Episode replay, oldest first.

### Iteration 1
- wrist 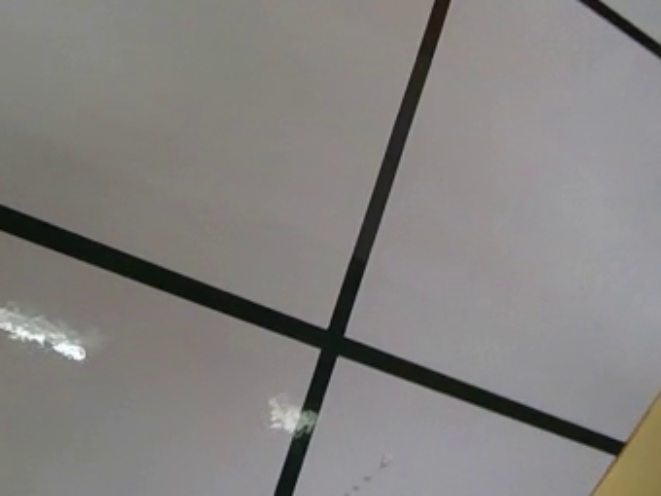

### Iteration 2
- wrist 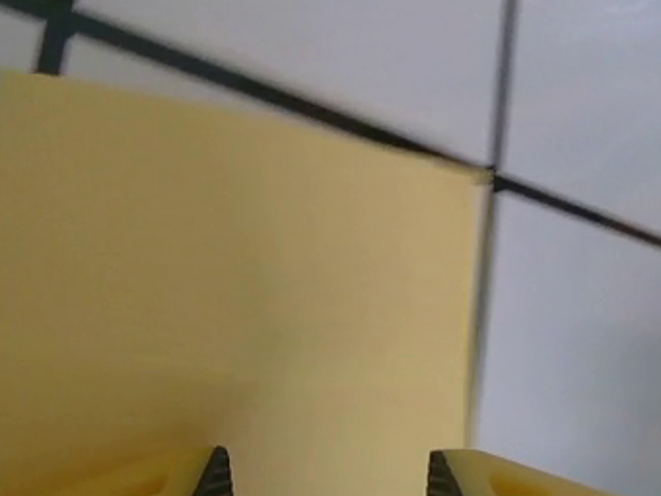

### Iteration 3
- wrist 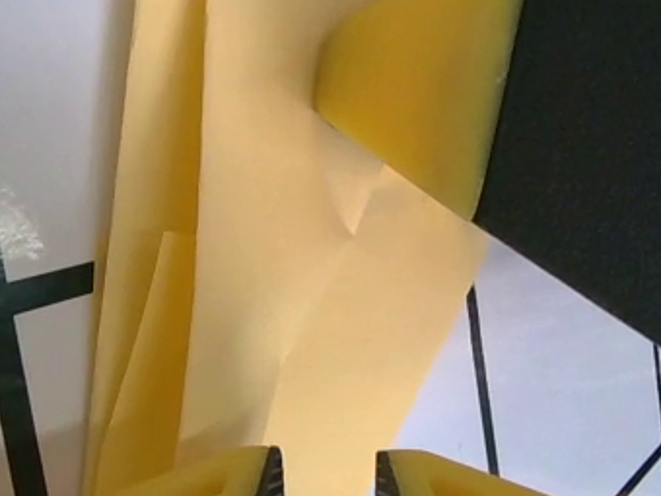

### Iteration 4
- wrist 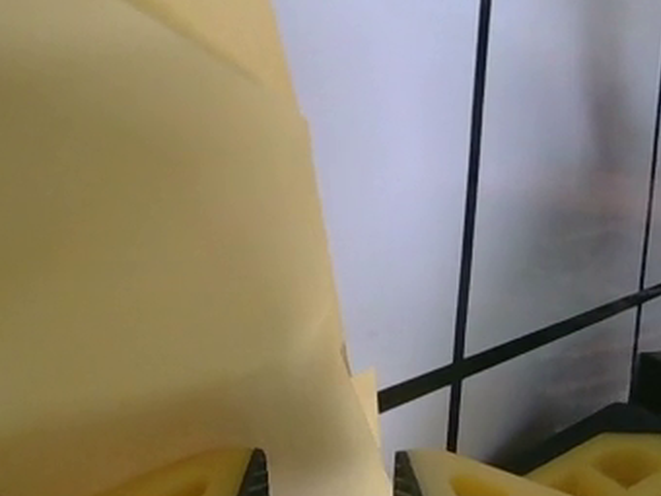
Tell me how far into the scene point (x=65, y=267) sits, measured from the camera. Roughly 7.3 cm.
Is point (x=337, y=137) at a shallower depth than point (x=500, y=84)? Yes.
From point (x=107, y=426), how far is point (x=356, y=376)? Roughly 4.7 cm.
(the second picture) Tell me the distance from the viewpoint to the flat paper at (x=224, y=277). Roughly 12.1 cm.
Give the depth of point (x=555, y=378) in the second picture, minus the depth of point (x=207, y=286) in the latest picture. 9.9 cm.
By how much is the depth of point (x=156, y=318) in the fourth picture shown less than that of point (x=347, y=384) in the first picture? 7.2 cm.
